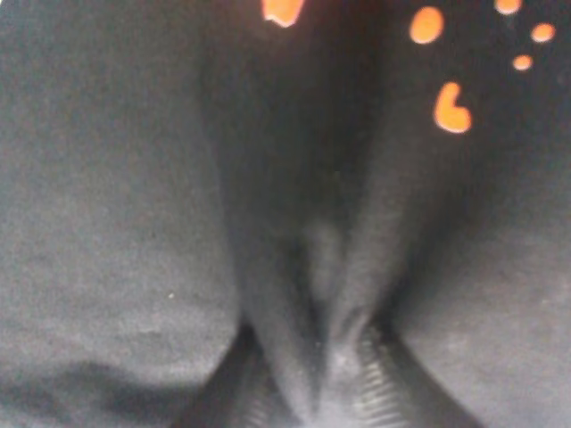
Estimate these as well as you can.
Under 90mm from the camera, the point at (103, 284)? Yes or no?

no

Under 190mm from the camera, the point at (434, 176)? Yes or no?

yes

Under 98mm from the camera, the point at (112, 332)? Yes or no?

no

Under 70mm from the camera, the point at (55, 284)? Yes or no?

no

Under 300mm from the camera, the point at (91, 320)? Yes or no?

yes

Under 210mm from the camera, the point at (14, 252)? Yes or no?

yes

